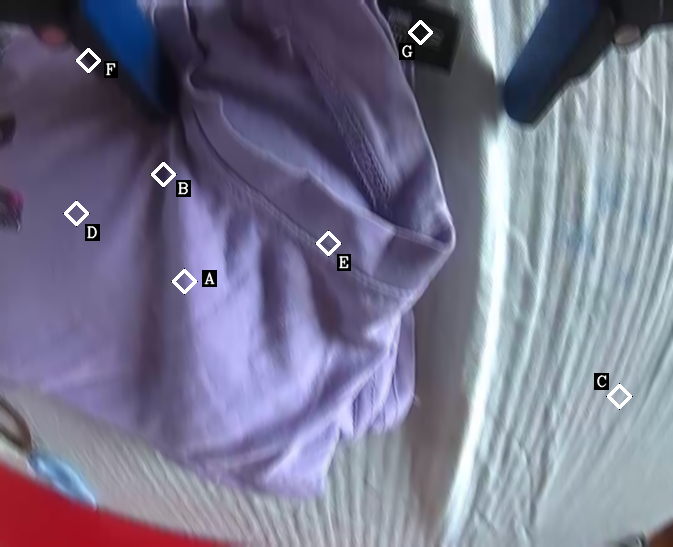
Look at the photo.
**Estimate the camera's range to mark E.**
Around 4.0 inches.

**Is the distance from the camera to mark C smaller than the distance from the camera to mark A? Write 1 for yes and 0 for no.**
0

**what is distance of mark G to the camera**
3.5 inches from the camera.

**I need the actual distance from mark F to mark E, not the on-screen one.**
Straight line: 2.9 inches.

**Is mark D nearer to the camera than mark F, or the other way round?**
Mark F is nearer the lens.

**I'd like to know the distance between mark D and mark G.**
Just about 4.6 inches.

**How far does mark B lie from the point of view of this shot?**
The camera is 4.0 inches from mark B.

